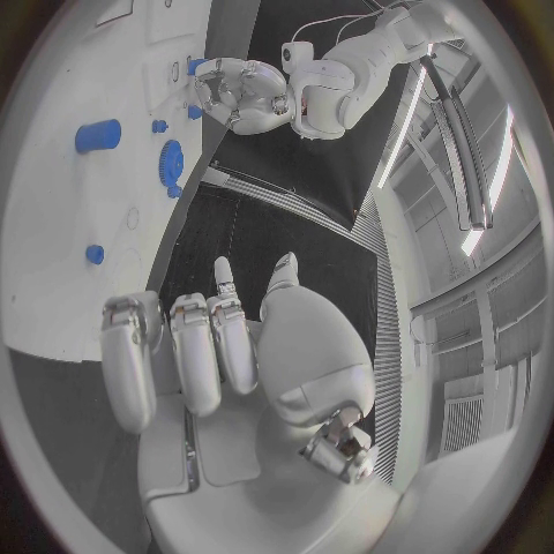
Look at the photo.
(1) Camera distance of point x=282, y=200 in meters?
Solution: 1.077 meters.
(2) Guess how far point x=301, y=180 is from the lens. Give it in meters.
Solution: 1.036 meters.
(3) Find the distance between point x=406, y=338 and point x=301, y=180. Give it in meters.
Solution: 1.615 meters.
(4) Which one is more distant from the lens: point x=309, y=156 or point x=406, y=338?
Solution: Point x=406, y=338.
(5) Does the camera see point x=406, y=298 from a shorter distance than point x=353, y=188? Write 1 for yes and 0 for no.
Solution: 0
